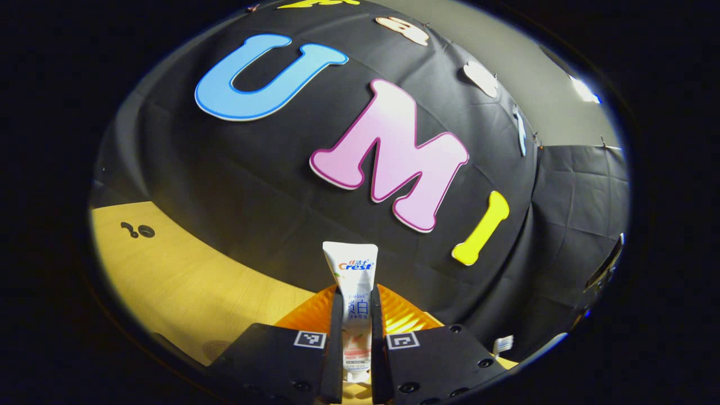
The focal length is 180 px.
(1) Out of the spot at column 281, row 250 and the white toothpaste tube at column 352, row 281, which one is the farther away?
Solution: the spot at column 281, row 250
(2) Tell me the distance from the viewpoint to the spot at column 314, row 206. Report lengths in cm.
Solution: 36.5 cm
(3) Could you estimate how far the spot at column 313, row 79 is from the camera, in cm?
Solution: 28.6 cm
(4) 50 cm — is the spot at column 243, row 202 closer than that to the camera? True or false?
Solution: true
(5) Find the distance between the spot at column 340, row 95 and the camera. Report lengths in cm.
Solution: 31.4 cm
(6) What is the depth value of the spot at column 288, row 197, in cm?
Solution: 34.7 cm
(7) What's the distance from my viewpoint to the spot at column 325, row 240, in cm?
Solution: 39.4 cm
